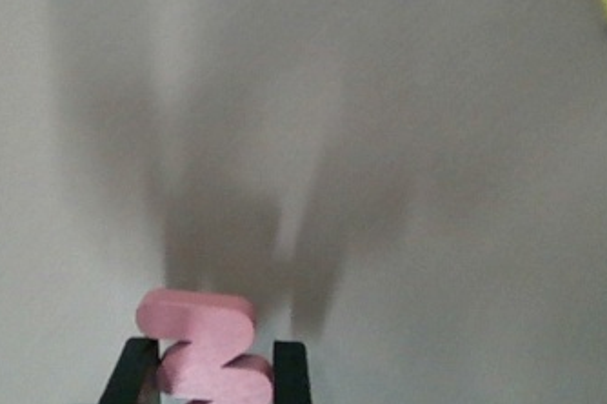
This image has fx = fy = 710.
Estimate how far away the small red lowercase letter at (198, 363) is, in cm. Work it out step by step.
Physical span ≈ 2.1 cm
Opposite edges: (158, 377), (250, 347)
Span in the image = √((250 - 158)² + (377 - 347)²) = 97 px
Depth = focal length · physical span / span in the image = 710 · 2.1 / 97 = 15.4 cm
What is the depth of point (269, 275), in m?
0.176
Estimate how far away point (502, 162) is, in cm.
16.4
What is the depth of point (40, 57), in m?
0.173
